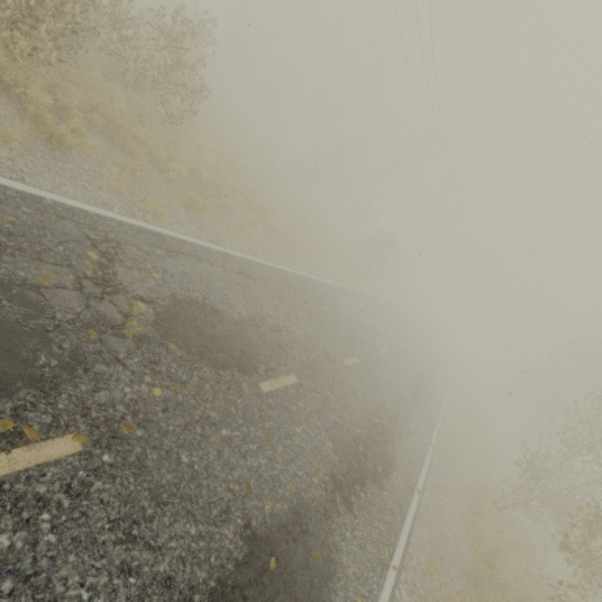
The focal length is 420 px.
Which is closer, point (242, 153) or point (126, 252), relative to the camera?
point (126, 252)

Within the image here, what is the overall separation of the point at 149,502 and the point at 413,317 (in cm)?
3326

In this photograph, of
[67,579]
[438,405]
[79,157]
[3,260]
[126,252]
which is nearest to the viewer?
[67,579]

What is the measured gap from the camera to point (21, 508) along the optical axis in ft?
10.9

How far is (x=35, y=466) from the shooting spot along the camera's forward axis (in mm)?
3591

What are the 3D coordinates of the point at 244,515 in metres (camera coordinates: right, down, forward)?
(-0.63, 2.48, 5.12)

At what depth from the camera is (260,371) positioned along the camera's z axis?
758 centimetres

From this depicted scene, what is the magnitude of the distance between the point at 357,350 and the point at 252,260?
4773 mm

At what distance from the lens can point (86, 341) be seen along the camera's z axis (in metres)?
4.83

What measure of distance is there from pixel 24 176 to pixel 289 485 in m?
5.78

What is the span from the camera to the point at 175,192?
1032 centimetres

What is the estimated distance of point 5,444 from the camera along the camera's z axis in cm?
351

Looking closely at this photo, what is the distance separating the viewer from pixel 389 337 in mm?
20154

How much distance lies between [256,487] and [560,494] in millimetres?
13339

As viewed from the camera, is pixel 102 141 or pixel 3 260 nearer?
pixel 3 260

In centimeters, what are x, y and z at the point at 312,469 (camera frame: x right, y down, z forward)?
(22, 271, 697)

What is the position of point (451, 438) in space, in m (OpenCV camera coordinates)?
(6.44, 5.78, 17.78)

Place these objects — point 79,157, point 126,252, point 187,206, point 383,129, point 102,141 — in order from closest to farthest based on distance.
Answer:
point 126,252, point 79,157, point 102,141, point 187,206, point 383,129

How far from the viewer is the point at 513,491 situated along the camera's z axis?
15681 mm

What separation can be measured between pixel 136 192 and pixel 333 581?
7.69 meters

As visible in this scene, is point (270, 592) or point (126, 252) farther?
point (126, 252)

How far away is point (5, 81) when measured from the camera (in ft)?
23.3
